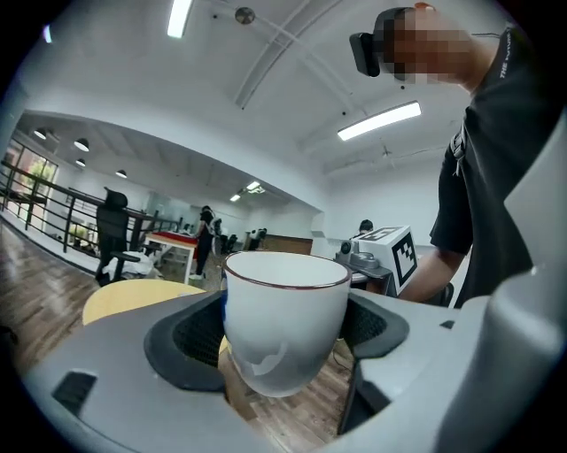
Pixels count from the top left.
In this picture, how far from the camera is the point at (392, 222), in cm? 224 cm.
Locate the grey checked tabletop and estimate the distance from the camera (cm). No grey checked tabletop in this image.
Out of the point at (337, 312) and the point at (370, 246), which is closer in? The point at (337, 312).
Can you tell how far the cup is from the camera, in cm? 5 cm.
